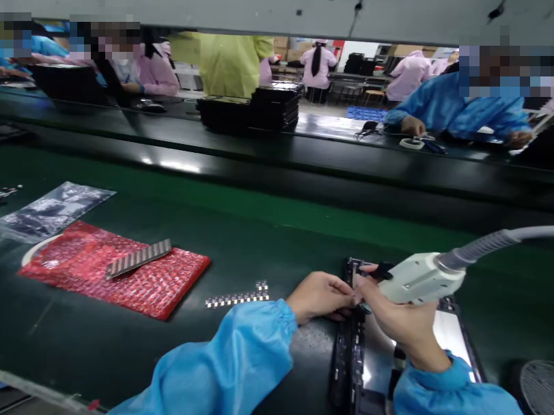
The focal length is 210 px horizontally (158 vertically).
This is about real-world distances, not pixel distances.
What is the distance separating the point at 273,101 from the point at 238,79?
28.71 inches

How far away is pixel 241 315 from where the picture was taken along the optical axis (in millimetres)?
278

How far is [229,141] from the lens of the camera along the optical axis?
890mm

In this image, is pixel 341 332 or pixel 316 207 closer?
pixel 341 332

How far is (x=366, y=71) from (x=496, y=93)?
111.93 inches

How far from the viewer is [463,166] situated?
3.015ft

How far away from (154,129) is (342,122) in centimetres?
90.2

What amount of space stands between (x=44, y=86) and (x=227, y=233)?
151.4 centimetres

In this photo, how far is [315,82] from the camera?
306.2 centimetres

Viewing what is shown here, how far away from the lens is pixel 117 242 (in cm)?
43.5

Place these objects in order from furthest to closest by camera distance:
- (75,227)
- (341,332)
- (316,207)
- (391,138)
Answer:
1. (391,138)
2. (316,207)
3. (75,227)
4. (341,332)

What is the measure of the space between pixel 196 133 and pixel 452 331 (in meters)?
1.090

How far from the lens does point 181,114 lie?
1.046m

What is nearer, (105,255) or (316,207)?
(105,255)

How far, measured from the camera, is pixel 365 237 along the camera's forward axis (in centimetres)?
44.3

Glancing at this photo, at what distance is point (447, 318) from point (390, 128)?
1091mm

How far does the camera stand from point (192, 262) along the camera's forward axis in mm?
390

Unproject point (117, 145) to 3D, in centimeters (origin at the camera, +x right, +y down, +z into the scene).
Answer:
(-58.5, -30.9, 79.2)

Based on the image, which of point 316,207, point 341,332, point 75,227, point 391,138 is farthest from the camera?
point 391,138

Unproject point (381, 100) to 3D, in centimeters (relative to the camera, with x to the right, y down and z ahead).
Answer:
(164.7, -224.1, 312.4)

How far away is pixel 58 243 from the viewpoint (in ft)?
1.316

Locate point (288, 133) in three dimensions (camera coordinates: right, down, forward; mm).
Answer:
(54, -440, 919)
